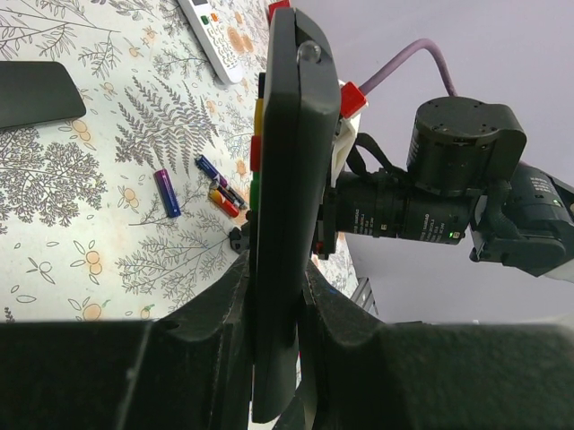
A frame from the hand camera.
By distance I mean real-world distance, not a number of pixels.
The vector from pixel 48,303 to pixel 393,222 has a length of 10in.
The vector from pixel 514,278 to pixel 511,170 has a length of 22in.
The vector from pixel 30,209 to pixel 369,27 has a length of 28in.
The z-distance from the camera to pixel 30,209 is 8in.
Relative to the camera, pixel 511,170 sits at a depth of 10in.
